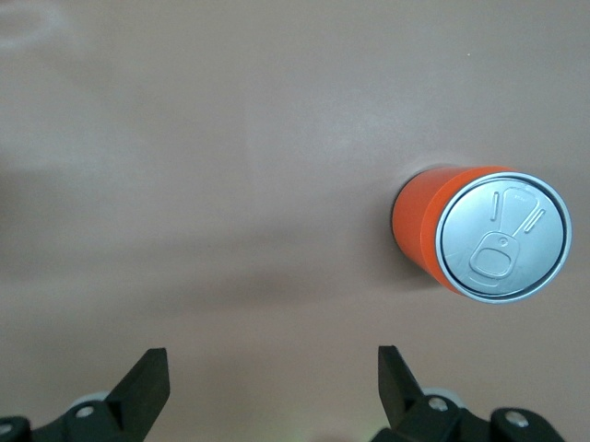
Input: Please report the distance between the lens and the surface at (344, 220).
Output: about 64.8cm
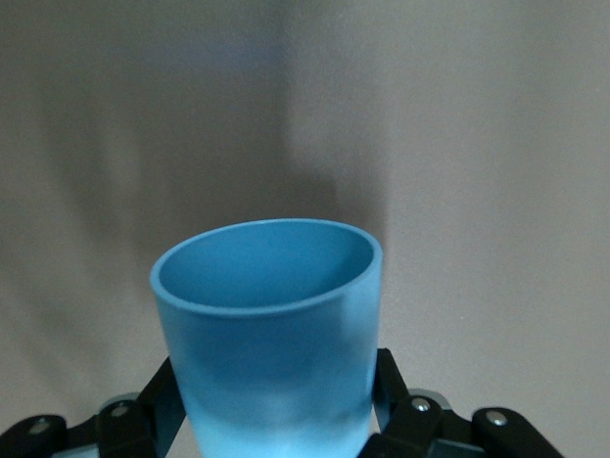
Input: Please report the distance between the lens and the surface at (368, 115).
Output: about 17.4cm
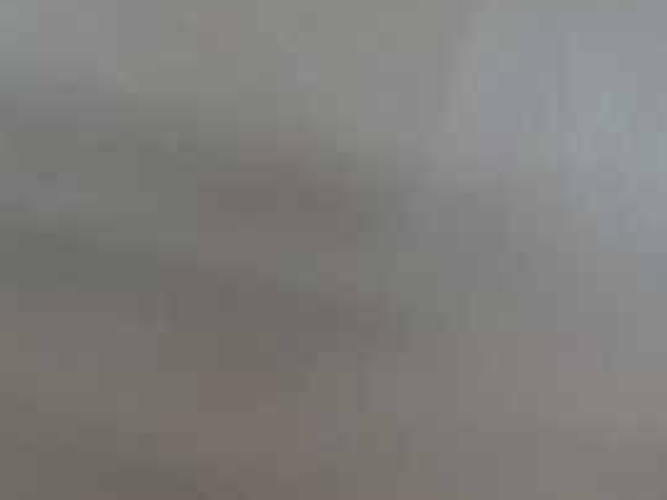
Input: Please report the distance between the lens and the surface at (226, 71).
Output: about 59.6cm
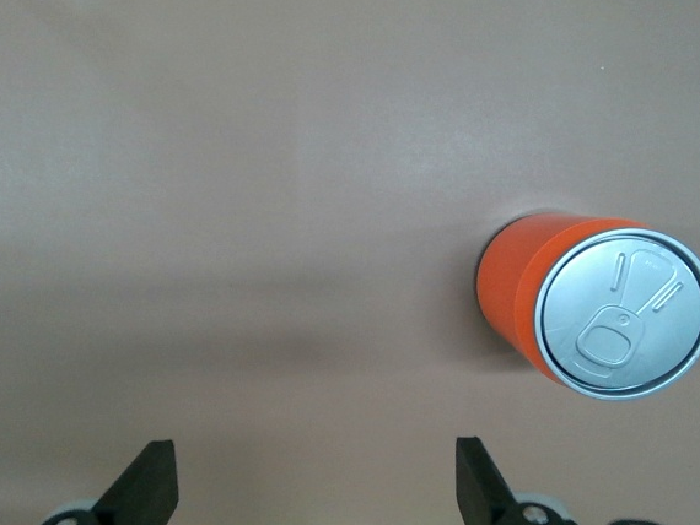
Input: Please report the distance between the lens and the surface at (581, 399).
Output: about 66.1cm
